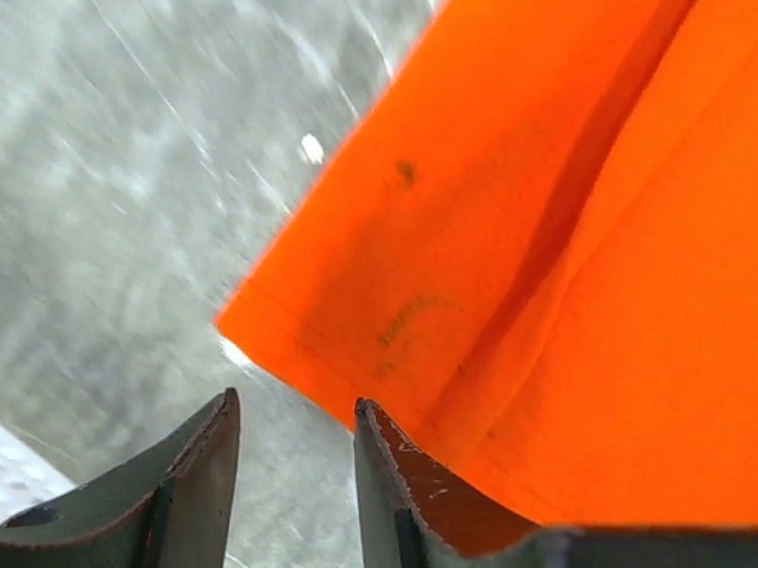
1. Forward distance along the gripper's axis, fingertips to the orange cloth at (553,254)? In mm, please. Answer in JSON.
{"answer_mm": 61}
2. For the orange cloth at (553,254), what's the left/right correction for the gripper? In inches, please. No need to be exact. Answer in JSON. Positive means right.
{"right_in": 3}
